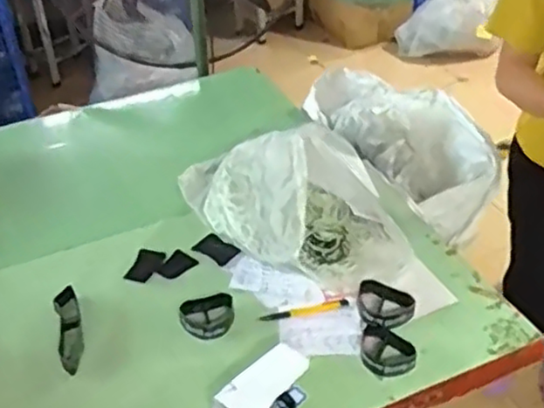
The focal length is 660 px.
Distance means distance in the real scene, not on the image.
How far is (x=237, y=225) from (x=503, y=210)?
606mm

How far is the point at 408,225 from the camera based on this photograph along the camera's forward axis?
1.20m

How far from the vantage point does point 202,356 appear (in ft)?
3.35

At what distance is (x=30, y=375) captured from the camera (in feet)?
3.28

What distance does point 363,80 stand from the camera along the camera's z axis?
1587 millimetres

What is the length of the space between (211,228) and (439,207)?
18.22 inches

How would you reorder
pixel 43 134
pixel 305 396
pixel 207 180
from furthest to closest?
pixel 43 134, pixel 207 180, pixel 305 396

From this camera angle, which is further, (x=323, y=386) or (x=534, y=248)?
(x=534, y=248)

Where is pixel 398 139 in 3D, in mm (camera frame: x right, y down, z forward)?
(276, -142, 1464)

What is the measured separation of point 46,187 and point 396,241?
968 mm

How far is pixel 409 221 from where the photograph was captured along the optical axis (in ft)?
3.96

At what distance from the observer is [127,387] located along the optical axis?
3.245 ft

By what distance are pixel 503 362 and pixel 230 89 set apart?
3.343ft

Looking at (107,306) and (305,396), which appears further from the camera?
(107,306)

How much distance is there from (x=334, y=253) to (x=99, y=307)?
41.1 cm

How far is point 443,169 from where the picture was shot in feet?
5.14

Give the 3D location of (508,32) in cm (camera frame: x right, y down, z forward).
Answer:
(43.0, -31.2, 121.9)

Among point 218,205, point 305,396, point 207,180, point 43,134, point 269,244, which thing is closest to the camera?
point 305,396

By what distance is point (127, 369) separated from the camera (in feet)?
3.33

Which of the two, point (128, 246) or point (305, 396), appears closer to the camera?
point (305, 396)

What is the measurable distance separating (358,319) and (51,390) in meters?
0.48

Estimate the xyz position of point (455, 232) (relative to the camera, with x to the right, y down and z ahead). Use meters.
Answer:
(0.364, 0.056, 1.345)

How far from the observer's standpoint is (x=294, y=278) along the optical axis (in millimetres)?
1125
